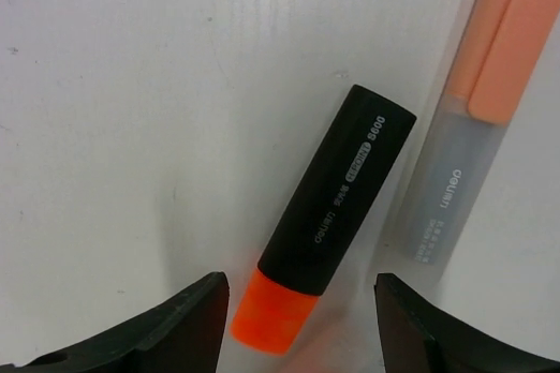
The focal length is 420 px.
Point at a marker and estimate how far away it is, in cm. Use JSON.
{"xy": [341, 182], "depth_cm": 13.8}
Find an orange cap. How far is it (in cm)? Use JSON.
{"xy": [518, 6], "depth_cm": 11.4}
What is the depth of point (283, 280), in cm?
14.9
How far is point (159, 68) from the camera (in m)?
0.132
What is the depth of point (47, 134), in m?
0.139
